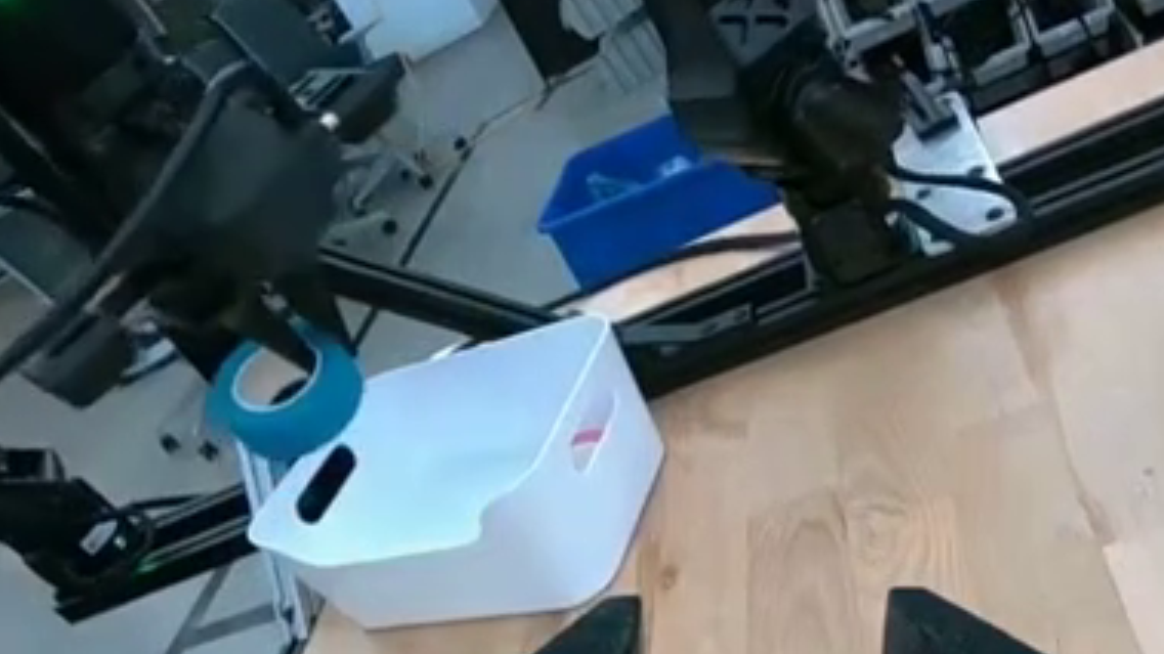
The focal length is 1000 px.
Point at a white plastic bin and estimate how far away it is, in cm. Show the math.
Pixel: (532, 394)
Edges: (271, 552), (659, 436)
Size in pixels = sqrt((659 - 271)^2 + (552 - 436)^2) = 405 px
Real size: about 21.3 cm
Depth = focal length * real size / size in pixels = 1000 * 21.3 / 405 = 52.6 cm
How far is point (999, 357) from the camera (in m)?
0.470
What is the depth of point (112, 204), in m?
0.359
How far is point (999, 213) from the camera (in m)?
0.524
